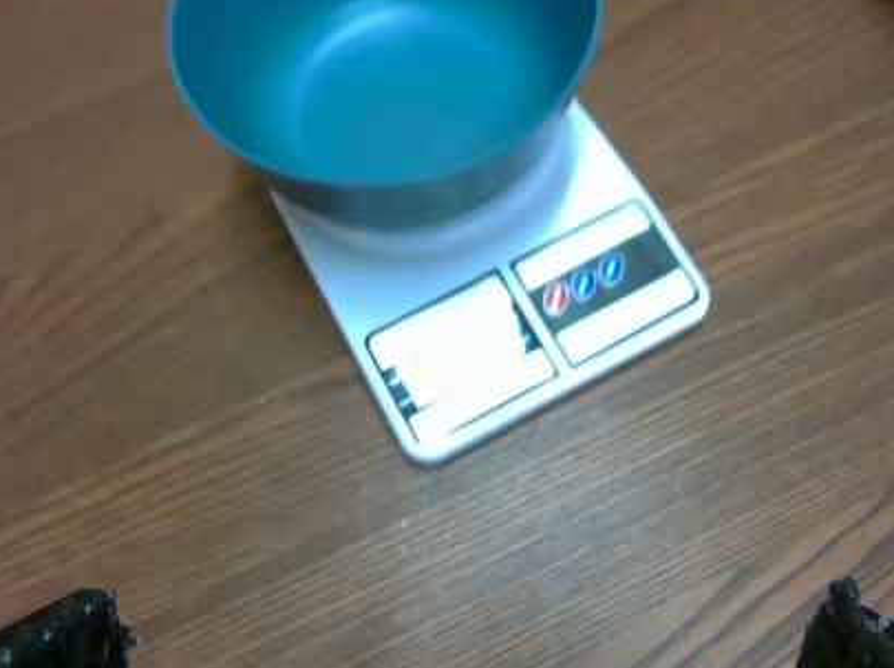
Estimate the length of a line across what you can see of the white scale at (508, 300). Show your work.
Real span: about 15.2 cm
Edges: (345, 336), (640, 185)
Span in the image = sqrt((640 - 345)^2 + (336 - 185)^2) = 331 px
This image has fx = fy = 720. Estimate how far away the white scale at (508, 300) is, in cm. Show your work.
Depth = focal length * real span / span in the image = 720 * 15.2 / 331 = 33.1 cm
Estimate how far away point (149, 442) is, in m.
0.326
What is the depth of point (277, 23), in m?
0.326
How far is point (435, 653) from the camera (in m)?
0.289
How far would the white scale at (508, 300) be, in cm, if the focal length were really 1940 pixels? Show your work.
Depth = focal length * real span / span in the image = 1940 * 15.2 / 331 = 89.1 cm
